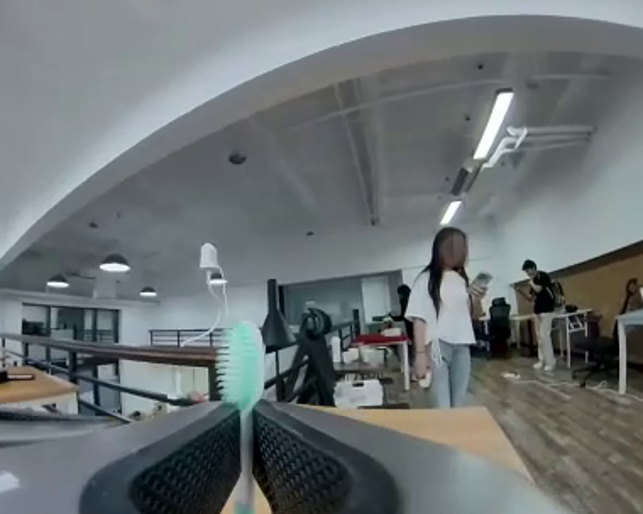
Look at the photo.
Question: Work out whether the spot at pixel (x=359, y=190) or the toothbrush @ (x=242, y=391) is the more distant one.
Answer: the spot at pixel (x=359, y=190)

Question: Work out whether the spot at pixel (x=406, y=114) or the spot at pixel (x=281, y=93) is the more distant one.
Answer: the spot at pixel (x=406, y=114)

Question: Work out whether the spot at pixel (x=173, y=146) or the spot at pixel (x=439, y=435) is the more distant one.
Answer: the spot at pixel (x=173, y=146)

